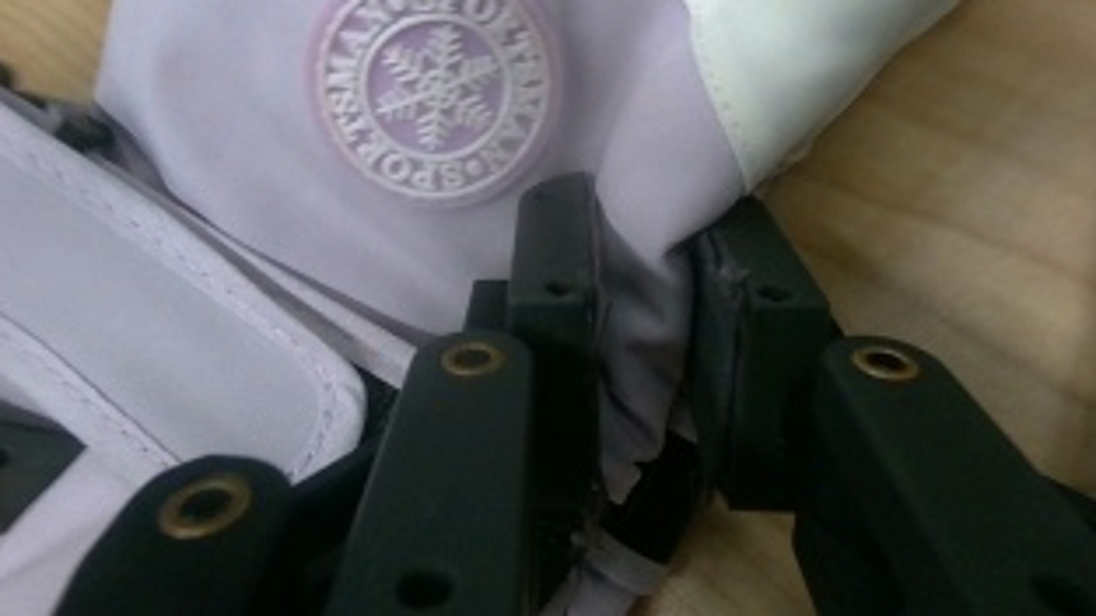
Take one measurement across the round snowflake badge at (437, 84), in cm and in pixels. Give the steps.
True size ≈ 2.8 cm
Opposite edges: (316, 84), (555, 84)
Size in the image = 555 − 316 = 239 px
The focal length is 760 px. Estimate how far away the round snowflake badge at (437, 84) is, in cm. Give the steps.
Distance = focal length × true size / size in the image = 760 × 2.8 / 239 = 8.9 cm
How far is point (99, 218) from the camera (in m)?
0.088
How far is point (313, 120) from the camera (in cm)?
9.2
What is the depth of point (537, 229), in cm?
8.7
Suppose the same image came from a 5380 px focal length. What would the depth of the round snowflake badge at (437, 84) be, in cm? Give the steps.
Distance = focal length × true size / size in the image = 5380 × 2.8 / 239 = 63.0 cm
